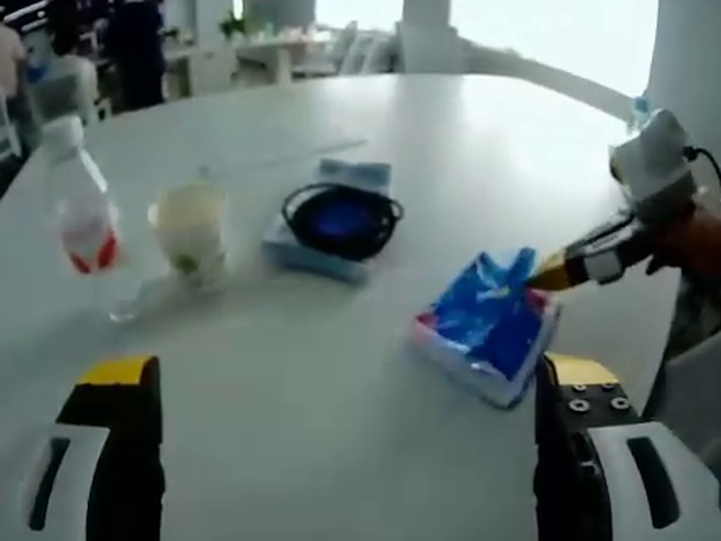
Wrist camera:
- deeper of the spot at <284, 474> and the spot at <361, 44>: The spot at <361, 44>
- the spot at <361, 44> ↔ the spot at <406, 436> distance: 2554 millimetres
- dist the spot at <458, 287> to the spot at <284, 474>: 203 millimetres
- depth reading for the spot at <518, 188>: 470 millimetres
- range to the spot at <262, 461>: 176 millimetres
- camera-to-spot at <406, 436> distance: 198 millimetres
